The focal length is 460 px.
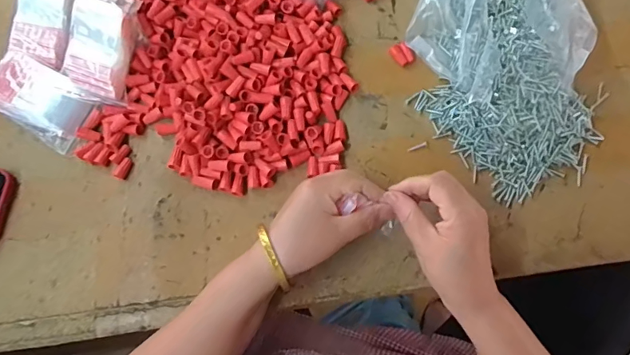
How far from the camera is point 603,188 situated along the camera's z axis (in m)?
0.44

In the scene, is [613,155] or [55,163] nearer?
[613,155]

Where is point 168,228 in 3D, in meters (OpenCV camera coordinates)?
(-0.142, 0.050, 0.464)

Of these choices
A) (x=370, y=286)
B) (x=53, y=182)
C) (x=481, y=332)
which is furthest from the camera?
(x=53, y=182)

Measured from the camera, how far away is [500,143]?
0.45m

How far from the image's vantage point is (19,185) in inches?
19.32

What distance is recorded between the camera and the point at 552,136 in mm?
442

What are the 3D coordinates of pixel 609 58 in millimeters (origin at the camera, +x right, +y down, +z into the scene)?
(321, -129, 483)

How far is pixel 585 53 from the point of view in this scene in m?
0.44

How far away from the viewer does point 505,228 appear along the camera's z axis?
44.1 cm

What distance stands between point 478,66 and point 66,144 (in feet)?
1.40

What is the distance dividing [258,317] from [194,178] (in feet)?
0.51

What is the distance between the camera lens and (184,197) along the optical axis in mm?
473

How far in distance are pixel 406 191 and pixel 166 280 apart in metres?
0.24

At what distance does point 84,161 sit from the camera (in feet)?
1.62

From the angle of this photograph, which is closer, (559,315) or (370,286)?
(370,286)

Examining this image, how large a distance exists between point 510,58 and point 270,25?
0.25 meters

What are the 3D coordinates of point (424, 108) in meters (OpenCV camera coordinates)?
(0.115, -0.072, 0.478)

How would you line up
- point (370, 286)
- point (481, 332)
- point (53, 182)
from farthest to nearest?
1. point (53, 182)
2. point (370, 286)
3. point (481, 332)

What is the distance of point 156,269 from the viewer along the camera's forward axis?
1.485 ft

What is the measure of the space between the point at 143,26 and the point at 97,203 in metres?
0.19

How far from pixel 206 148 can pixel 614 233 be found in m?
0.41

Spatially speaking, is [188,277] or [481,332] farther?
[188,277]
